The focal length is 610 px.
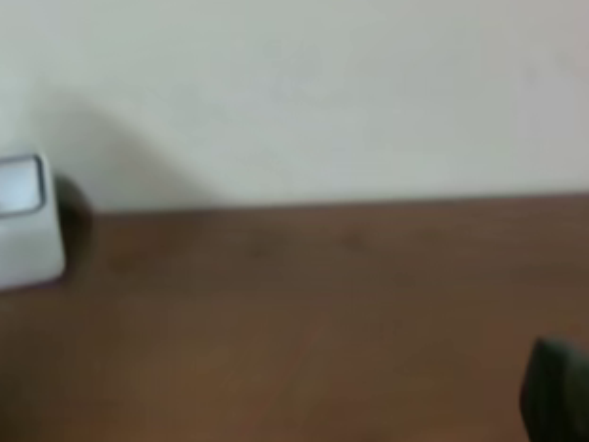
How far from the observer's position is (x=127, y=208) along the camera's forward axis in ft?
2.19

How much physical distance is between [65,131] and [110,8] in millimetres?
140

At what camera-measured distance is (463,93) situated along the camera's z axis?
2.075 ft

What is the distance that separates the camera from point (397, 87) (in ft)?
2.05

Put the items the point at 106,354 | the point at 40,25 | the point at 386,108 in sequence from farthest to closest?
the point at 386,108, the point at 40,25, the point at 106,354

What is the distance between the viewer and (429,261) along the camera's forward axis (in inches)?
22.78

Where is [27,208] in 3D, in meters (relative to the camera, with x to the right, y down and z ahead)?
(-0.248, -0.011, 0.543)

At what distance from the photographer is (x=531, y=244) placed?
1.981 ft

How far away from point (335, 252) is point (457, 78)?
0.695 ft

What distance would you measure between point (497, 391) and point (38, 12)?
510mm

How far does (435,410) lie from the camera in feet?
1.40

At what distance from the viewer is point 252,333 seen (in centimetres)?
49.3

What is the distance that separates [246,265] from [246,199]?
0.12m

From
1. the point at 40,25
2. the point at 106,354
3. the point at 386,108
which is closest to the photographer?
the point at 106,354

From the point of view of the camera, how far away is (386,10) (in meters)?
0.59

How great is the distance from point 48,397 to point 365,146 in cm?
39.2

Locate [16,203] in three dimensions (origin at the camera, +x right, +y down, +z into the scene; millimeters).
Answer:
(-263, -16, 550)

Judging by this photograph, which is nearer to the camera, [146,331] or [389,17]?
[146,331]

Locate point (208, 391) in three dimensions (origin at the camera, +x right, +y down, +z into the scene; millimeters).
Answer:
(-62, 120, 438)

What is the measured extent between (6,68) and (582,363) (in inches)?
24.29

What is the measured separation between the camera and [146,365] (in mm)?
459

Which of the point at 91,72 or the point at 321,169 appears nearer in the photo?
the point at 91,72

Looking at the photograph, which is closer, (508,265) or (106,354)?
(106,354)
